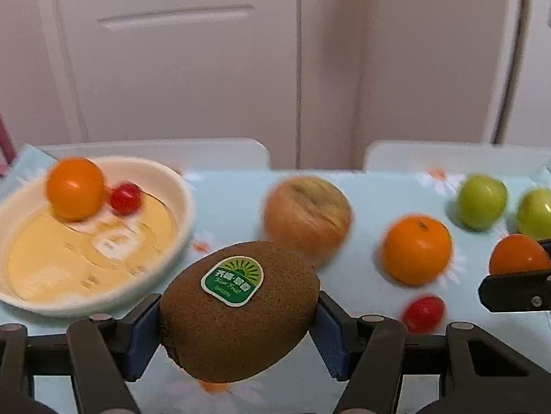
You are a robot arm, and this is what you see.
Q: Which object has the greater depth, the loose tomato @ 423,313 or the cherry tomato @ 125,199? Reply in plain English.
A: Checking the loose tomato @ 423,313 against the cherry tomato @ 125,199, the farther from the camera turns out to be the cherry tomato.
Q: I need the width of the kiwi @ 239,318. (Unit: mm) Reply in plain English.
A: Measured across, the kiwi @ 239,318 comes to 59mm.
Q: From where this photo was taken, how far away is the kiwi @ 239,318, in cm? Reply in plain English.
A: The depth of the kiwi @ 239,318 is 12.3cm.
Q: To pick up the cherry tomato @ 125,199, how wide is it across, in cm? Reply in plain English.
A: The real width of the cherry tomato @ 125,199 is roughly 3.3cm.
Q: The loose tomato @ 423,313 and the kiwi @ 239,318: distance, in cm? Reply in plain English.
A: The Euclidean distance from the loose tomato @ 423,313 to the kiwi @ 239,318 measures 18.0cm.
